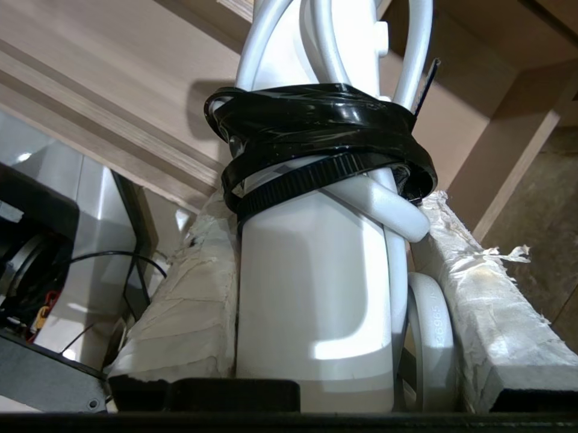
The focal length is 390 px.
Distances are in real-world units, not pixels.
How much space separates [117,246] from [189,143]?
9.95 inches

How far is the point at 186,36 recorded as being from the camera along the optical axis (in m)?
0.50

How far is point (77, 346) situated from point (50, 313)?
7.3 centimetres

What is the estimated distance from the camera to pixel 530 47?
0.48 meters

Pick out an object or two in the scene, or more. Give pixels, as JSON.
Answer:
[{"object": "glossy black strap", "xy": [326, 138]}]

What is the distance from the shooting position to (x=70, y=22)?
48.6 centimetres

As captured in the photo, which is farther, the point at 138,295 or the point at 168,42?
the point at 138,295

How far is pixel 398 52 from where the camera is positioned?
529 mm

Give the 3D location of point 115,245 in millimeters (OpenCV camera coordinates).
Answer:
(-289, 48, 656)

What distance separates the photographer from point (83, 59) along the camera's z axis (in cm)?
49.5

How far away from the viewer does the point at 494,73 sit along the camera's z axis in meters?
0.56

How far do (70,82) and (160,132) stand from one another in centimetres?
12.5

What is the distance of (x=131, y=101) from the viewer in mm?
510

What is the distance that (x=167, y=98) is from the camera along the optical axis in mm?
514

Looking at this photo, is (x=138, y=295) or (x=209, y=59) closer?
(x=209, y=59)

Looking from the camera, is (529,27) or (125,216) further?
(125,216)

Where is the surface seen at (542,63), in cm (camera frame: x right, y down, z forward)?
(33.0, -19.9, 49.3)

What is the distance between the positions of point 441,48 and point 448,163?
16.4 cm
